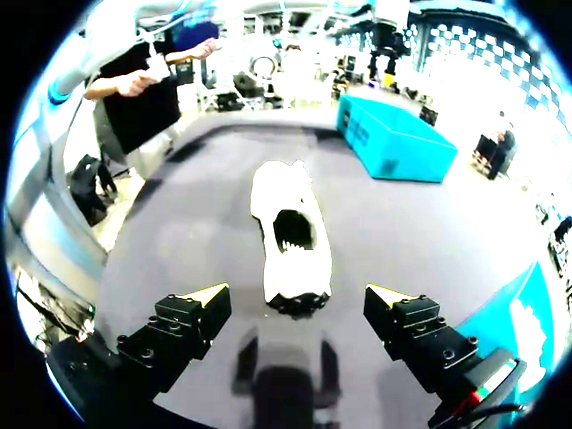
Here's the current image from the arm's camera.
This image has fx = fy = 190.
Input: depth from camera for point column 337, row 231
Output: 0.339 m
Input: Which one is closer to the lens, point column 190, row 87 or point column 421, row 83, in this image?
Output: point column 190, row 87
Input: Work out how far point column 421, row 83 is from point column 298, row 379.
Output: 7.657 m
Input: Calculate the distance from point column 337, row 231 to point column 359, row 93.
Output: 5.445 m
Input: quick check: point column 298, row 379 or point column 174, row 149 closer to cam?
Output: point column 298, row 379
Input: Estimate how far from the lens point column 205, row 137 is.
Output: 0.577 m
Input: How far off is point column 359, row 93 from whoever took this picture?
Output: 4.162 m
